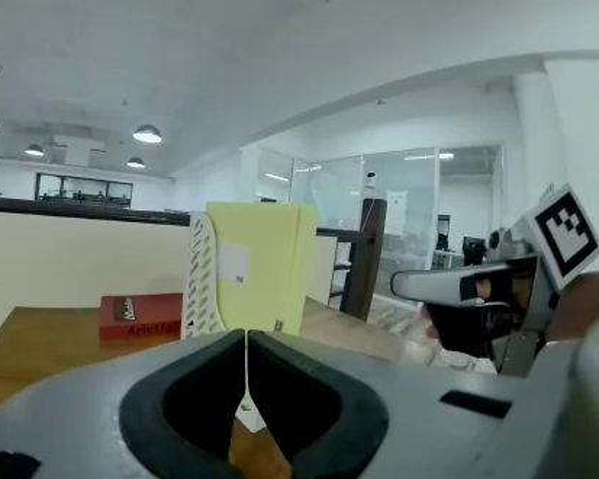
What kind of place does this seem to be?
It looks like an indoor office with a wooden desk and glass-walled rooms.
Under 0.4 m from the camera, point <303, 295>?
yes
Range to point <71, 150> (m)? Digits only.
3.21
Check whether the distance from the camera to the folder located at <263, 266> exceeds 0.66 m.
no
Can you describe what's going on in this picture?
A gripper with dark fingertips reaches toward a desk where pale yellow folders stand in a white perforated holder, with a red box lying to the left. On the right, a hand holds another gripper-like device bearing a black-and-white square marker. Behind them are a low partition, glass-walled rooms and hanging lamps.
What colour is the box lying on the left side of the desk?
Red
I'd like the distance from the camera to point <302, 160>. In m, please. Digits only.
4.38
